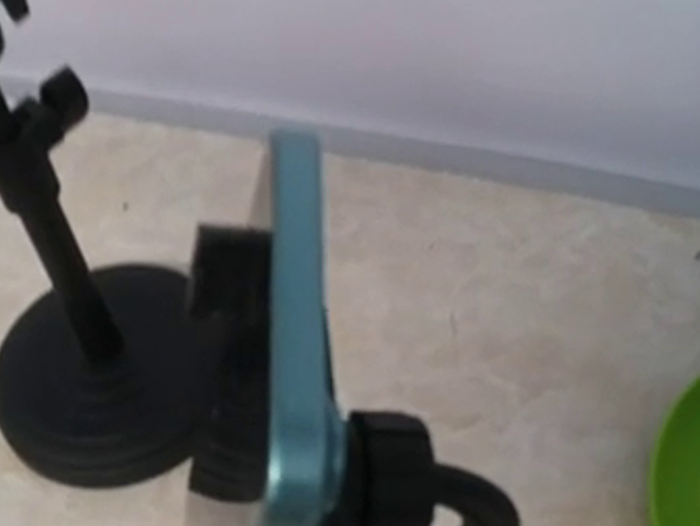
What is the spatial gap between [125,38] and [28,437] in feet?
0.820

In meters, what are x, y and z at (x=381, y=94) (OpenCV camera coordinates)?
(0.017, -0.087, 0.550)

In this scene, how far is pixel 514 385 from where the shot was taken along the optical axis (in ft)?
1.444

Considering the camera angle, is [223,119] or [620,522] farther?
[223,119]

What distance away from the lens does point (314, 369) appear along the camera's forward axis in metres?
0.145

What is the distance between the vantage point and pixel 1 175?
1.139ft

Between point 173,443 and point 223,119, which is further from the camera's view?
point 223,119

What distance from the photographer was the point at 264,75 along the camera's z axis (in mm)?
567

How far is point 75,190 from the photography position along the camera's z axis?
1.777 ft

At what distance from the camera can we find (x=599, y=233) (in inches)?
19.22

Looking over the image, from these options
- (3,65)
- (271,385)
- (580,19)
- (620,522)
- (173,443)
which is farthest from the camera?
(3,65)

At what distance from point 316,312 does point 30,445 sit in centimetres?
31.2

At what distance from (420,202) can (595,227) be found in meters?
0.083

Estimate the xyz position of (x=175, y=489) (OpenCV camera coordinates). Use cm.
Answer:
(-7.0, 9.2, 42.2)

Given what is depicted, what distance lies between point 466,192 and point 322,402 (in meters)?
0.379

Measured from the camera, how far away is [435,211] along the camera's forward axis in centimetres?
50.7

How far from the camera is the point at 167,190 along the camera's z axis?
1.753ft

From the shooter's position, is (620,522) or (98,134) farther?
(98,134)

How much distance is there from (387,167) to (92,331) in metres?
0.178

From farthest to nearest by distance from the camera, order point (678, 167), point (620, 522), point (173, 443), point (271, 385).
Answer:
point (678, 167), point (173, 443), point (620, 522), point (271, 385)

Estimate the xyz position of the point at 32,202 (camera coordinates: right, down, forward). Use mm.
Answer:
(-110, -21, 357)

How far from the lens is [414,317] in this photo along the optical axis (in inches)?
18.41

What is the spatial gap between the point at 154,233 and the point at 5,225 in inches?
3.30
